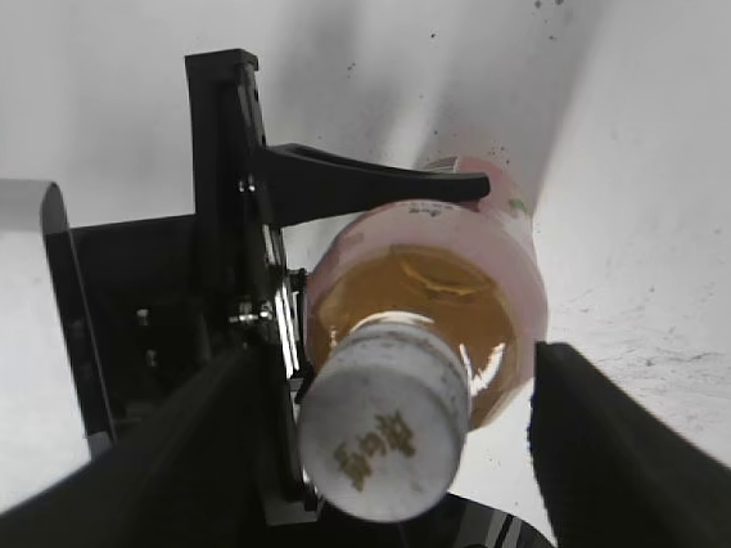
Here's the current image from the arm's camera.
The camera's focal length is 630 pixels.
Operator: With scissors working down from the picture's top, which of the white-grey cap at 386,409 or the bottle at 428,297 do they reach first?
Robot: the bottle
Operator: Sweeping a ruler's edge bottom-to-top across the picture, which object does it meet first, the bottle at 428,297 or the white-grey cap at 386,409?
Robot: the white-grey cap
